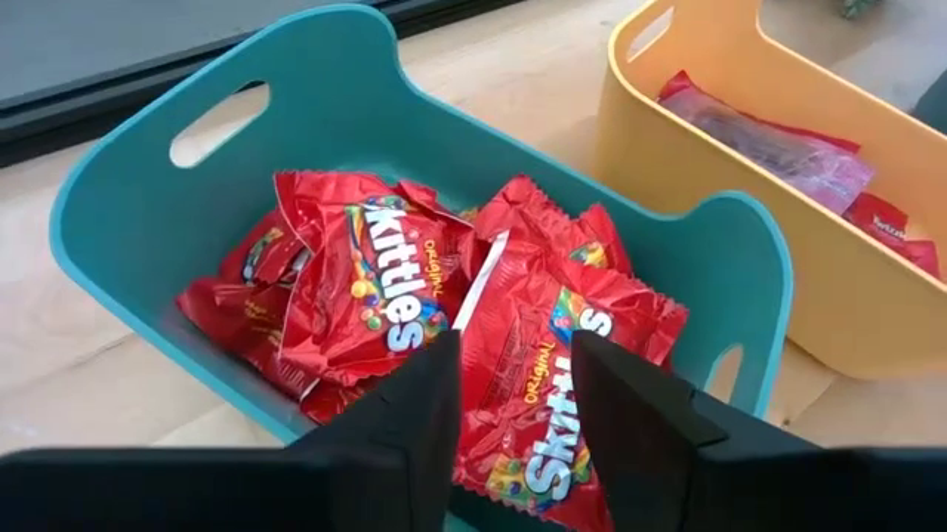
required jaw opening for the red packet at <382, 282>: 2.1 inches
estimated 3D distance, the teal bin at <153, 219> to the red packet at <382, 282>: 3.3 inches
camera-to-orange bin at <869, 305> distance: 6.9 inches
